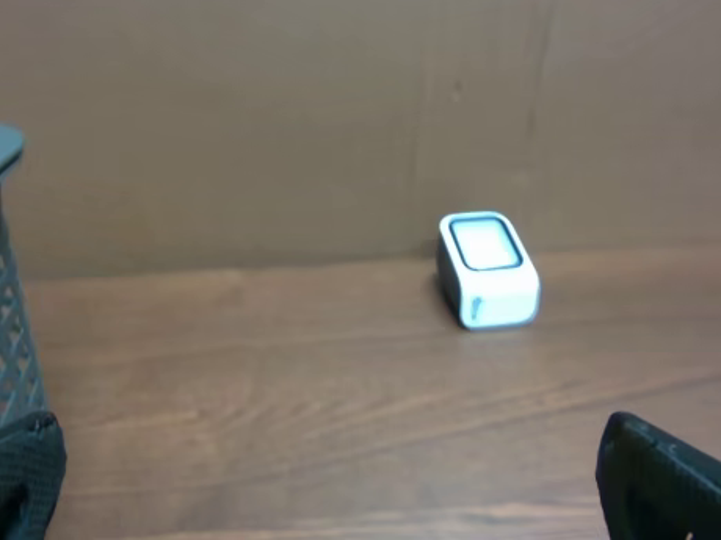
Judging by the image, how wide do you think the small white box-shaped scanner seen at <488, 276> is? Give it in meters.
0.107 meters
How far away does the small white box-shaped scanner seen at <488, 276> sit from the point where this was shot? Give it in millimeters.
565 millimeters
